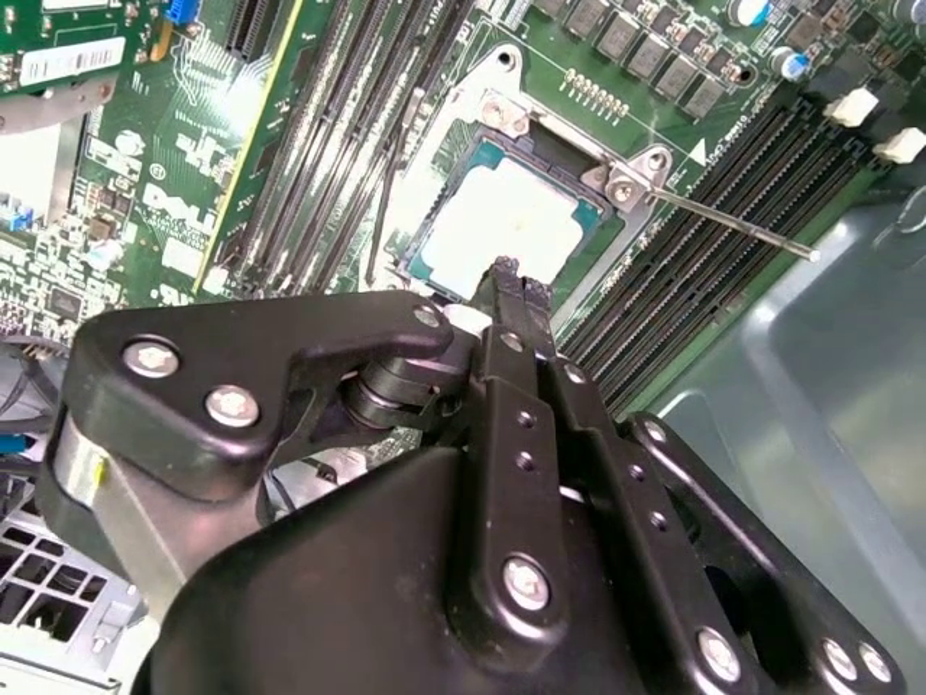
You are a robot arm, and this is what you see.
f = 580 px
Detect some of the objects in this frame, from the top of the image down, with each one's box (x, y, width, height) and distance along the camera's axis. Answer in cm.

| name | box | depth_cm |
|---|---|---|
| green motherboard | [0, 0, 926, 414] | 15.2 |
| green circuit board | [0, 0, 926, 340] | 19.1 |
| green circuit board | [0, 0, 163, 94] | 11.8 |
| black memory slot | [226, 0, 56, 64] | 15.5 |
| blue capacitor | [771, 46, 41, 35] | 15.5 |
| blue capacitor | [84, 240, 39, 32] | 20.9 |

